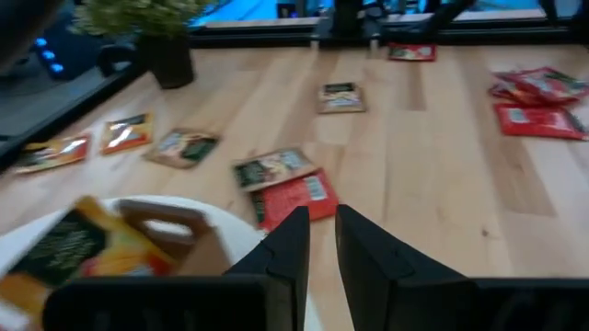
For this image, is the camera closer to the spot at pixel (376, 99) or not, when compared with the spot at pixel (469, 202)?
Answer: no
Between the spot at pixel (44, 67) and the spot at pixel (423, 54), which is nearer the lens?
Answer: the spot at pixel (423, 54)
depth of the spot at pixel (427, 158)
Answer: 30.0 cm
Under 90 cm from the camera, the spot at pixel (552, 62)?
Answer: yes
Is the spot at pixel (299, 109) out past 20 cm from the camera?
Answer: yes
